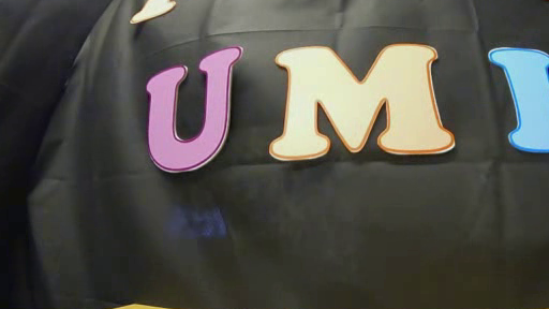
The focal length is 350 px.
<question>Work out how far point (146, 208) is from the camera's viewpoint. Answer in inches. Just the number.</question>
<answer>31.7</answer>
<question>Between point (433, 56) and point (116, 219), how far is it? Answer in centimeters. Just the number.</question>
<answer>87.8</answer>
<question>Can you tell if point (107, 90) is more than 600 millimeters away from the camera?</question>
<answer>yes</answer>
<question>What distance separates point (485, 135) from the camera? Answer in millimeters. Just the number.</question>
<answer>589</answer>
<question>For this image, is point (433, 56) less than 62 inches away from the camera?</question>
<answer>yes</answer>
